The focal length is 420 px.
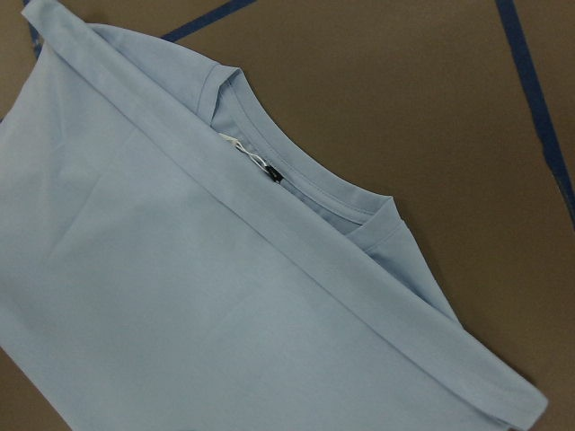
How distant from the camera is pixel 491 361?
10.67 inches

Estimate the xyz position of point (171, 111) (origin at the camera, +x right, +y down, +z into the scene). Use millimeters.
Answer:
(-100, -87, 354)

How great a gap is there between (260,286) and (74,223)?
19.5 cm

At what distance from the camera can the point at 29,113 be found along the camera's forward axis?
1.341ft

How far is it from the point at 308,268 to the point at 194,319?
11.0 centimetres

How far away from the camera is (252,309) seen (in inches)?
13.00

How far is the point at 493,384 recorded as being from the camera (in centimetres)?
27.1

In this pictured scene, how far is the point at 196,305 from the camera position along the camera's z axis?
0.347 meters

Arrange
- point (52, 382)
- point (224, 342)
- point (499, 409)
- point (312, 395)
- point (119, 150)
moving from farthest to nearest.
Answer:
point (52, 382) > point (119, 150) > point (224, 342) > point (312, 395) > point (499, 409)

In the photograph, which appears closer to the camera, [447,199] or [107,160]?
[447,199]

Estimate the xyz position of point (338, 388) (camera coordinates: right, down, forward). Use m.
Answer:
(0.037, 0.129, 0.307)

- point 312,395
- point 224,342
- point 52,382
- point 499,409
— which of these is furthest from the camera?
point 52,382

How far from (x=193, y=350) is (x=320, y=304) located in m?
0.118

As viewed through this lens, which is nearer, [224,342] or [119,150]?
[224,342]

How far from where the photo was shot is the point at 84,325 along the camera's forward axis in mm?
386

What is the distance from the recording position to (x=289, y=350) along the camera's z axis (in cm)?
31.9

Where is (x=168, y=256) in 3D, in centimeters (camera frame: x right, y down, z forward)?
(-10.3, 3.6, 35.6)

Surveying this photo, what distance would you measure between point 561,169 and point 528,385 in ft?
0.457

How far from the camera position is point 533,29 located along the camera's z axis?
0.871 feet

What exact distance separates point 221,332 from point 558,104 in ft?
0.950

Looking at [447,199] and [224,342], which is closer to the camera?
[447,199]

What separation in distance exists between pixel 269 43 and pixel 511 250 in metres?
0.232

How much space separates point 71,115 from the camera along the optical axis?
39.3 cm
